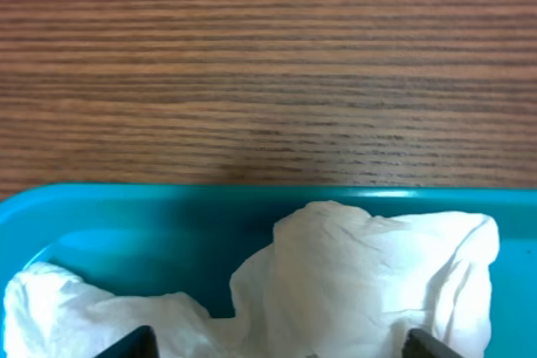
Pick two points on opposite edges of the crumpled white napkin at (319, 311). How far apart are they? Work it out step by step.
True size: about 14.4 cm
Edges: (4, 311), (489, 311)
Apparent size = 489 - 4 = 485 px
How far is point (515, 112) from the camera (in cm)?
12.8
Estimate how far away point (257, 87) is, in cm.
13.3
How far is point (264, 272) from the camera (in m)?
0.104
